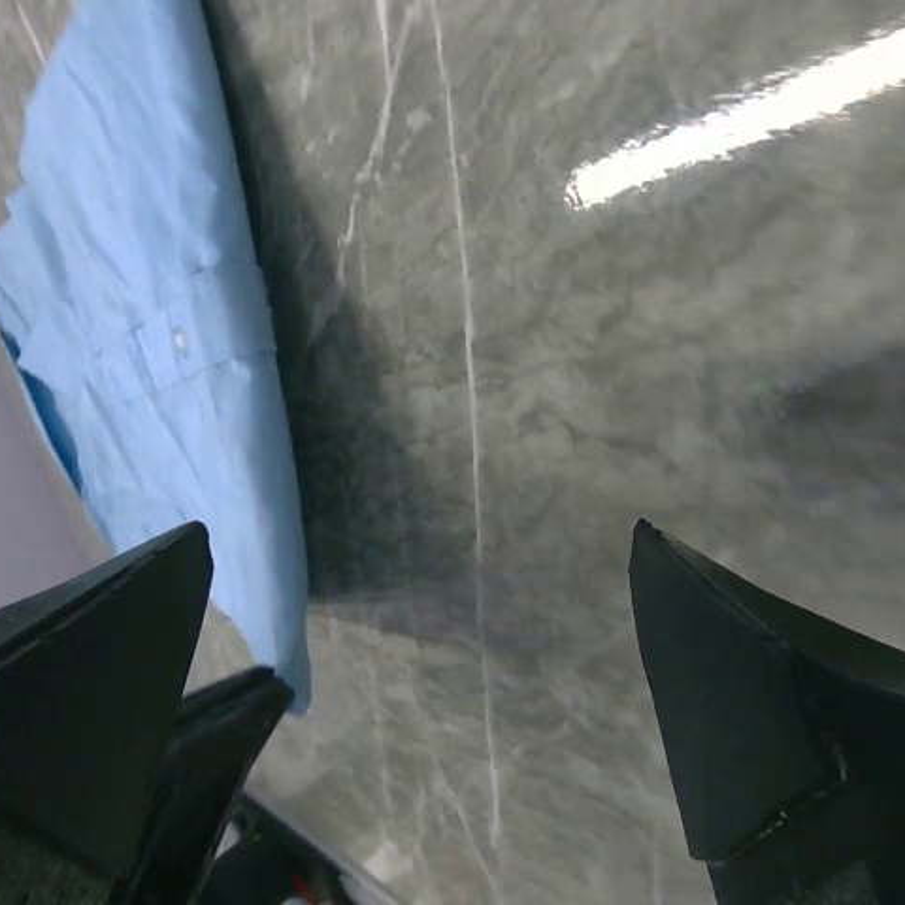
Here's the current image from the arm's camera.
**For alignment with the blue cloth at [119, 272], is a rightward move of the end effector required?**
nope

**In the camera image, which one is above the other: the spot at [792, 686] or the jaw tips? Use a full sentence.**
In the camera image, the jaw tips are above the spot at [792, 686].

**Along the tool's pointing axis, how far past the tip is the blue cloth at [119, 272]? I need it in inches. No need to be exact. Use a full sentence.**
In the gripper's forward direction, the gap from the tips to the blue cloth at [119, 272] measures 7 inches.

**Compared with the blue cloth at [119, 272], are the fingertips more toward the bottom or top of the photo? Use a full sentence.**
The fingertips are closer to the bottom edge than the blue cloth at [119, 272].

